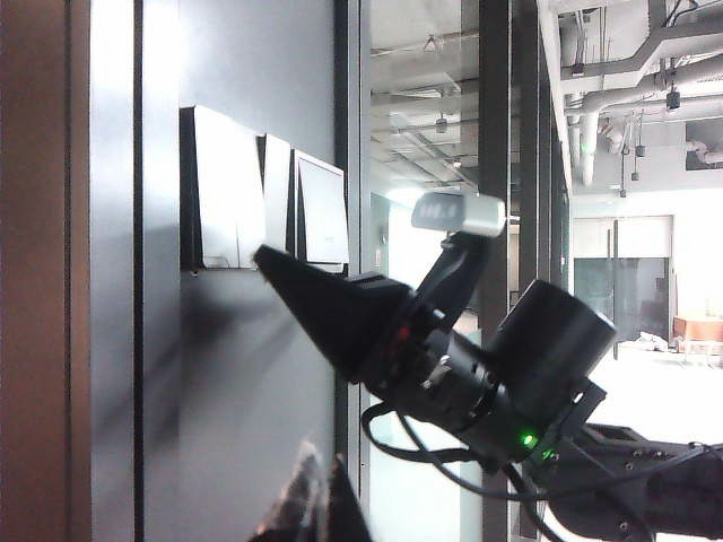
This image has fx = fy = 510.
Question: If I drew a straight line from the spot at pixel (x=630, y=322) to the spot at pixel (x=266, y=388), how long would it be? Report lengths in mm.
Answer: My estimate is 4026 mm.

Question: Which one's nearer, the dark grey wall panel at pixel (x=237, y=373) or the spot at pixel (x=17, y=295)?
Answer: Closer: the spot at pixel (x=17, y=295)

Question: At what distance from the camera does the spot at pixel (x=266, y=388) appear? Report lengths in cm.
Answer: Its depth is about 33.7 cm.

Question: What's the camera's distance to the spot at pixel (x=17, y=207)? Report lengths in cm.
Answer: It's 20.0 cm away.

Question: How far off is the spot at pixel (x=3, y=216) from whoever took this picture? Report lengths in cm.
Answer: 20.0 cm or so.

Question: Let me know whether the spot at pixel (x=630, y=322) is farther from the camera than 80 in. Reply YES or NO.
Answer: YES

